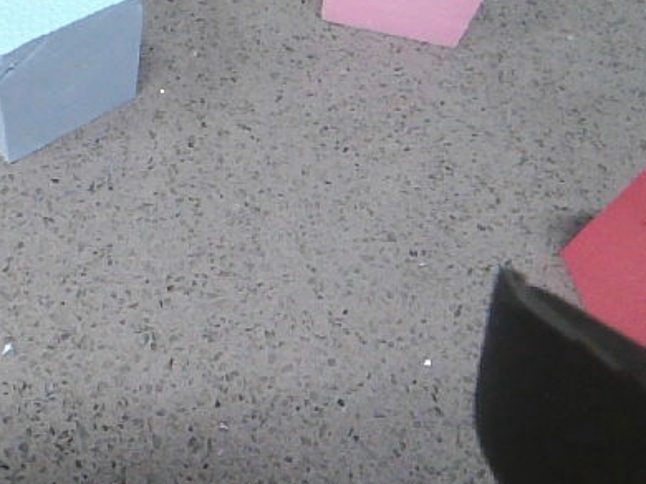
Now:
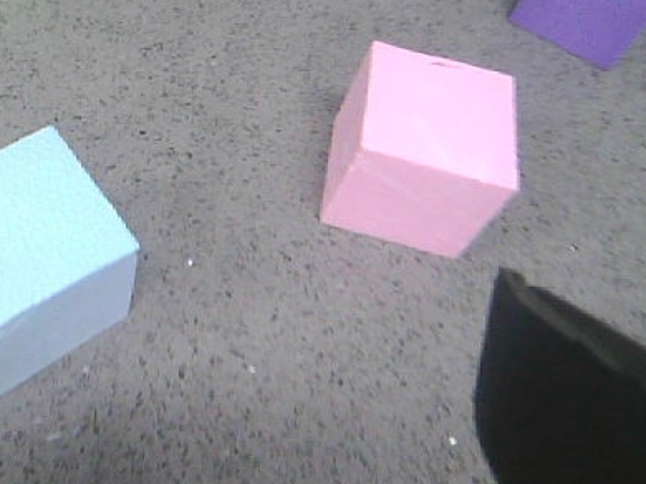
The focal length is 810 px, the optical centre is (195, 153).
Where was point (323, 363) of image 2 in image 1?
[328, 134]
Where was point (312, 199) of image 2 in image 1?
[313, 1]
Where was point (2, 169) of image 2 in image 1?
out of view
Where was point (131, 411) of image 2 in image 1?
[144, 173]
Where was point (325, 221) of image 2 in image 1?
[326, 18]
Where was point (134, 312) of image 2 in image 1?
[142, 94]
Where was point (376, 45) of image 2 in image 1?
out of view
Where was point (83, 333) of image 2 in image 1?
[93, 103]
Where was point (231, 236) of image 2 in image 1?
[234, 31]
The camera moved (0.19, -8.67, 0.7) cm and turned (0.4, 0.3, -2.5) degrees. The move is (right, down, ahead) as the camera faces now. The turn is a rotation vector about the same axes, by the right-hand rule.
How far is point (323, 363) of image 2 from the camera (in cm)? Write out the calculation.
Same point in image 1: (328, 134)
Lens distortion: small
With the camera's turn undone = (328, 134) rotated by (-0.4, -0.3, 2.5) degrees = (324, 145)
Disparity in y = 145 - 363 = -218 px
Pixels from centre = 145 - 153 = -8 px
Depth = (focal length * move down - pixels from centre * move ahead) / disparity = (810 * (-8.67) - (-8) * 0.7) / (-218) = (-7022.7 - (-5.6)) / (-218) = -7017.1 / (-218) = 32.2 cm
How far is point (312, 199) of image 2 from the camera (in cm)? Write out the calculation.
Same point in image 1: (313, 1)
Lens distortion: small
With the camera's turn undone = (313, 1) rotated by (-0.4, -0.3, 2.5) degrees = (315, 12)
Disparity in y = 12 - 199 = -187 px
Pixels from centre = 12 - 153 = -141 px
Depth = (focal length * move down - pixels from centre * move ahead) / disparity = (810 * (-8.67) - (-141) * 0.7) / (-187) = (-7022.7 - (-98.7)) / (-187) = -6924 / (-187) = 37.0 cm
